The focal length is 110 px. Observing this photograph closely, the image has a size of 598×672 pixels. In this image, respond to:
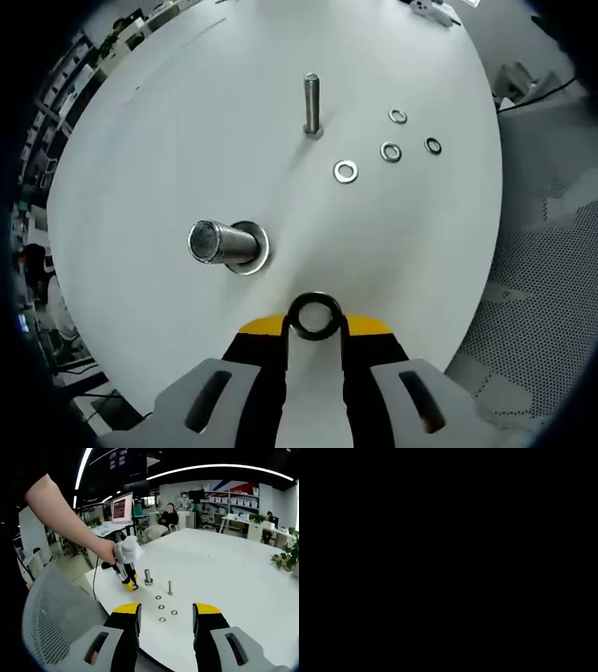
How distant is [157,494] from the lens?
538.2 centimetres

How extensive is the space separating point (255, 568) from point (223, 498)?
5.153 meters

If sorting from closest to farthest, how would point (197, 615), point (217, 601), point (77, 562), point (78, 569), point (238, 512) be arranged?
1. point (197, 615)
2. point (217, 601)
3. point (78, 569)
4. point (77, 562)
5. point (238, 512)

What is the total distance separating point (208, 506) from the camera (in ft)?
13.882

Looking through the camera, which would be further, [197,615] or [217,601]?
[217,601]

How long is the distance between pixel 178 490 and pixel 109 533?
18.353 ft

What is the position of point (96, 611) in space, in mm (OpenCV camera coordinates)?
(-182, 169, 298)

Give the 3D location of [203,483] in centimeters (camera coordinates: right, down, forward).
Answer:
(252.9, -378.4, 383.1)

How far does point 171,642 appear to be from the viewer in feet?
0.688

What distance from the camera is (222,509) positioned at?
12.409 feet

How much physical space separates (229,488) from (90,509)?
22.265 ft

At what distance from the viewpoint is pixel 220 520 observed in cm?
382.3

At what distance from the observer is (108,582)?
1.543 feet

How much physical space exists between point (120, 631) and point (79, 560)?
3.307m

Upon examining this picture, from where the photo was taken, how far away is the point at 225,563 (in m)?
0.462

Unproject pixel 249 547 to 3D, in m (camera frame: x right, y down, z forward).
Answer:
(0.783, -0.094, 0.577)

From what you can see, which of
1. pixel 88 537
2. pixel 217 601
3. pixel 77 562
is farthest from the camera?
pixel 77 562

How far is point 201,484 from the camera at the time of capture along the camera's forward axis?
12.860 ft

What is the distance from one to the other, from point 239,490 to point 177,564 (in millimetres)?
5574

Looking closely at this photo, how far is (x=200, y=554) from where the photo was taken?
1.954 feet

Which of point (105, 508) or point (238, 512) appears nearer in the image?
point (238, 512)

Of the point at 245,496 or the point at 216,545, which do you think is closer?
the point at 216,545

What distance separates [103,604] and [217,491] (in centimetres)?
575.8
